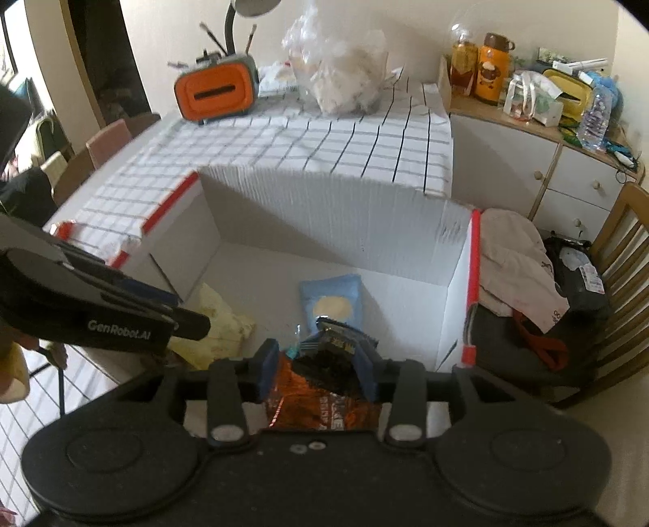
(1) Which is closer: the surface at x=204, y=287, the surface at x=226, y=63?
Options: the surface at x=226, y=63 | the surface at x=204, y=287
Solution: the surface at x=204, y=287
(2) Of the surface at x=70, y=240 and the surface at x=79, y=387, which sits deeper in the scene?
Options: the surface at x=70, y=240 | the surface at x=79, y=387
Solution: the surface at x=70, y=240
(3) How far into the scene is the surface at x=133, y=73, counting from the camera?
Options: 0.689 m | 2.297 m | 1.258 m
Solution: 2.297 m
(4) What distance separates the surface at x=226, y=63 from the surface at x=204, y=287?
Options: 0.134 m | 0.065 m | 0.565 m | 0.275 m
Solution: 0.565 m
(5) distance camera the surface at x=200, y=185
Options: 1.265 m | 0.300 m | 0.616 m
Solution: 0.300 m
